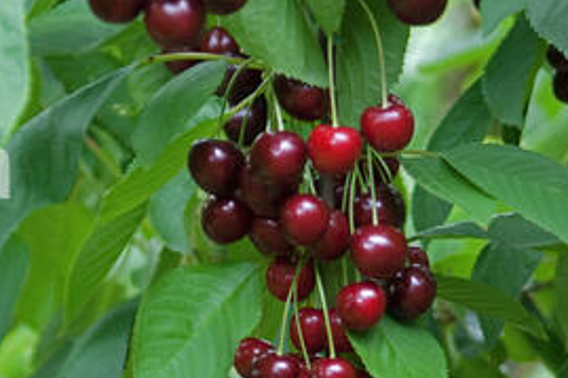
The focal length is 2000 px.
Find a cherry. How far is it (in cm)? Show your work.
Position in the image: (379, 250)
Opposite edges: (351, 243), (406, 256)
Size in pixels = √((406 - 351)² + (256 - 243)²) = 57 px
Real size ≈ 2.4 cm
Depth = focal length · real size / size in pixels = 2000 · 2.4 / 57 = 84.2 cm
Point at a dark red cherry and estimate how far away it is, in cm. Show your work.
Position in the image: (176, 20)
Opposite edges: (146, 26), (205, 11)
Size in pixels = √((205 - 146)² + (26 - 11)²) = 61 px
Real size ≈ 2.4 cm
Depth = focal length · real size / size in pixels = 2000 · 2.4 / 61 = 78.7 cm
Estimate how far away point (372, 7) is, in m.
0.909
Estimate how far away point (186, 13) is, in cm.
77.9
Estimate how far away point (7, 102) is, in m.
0.641
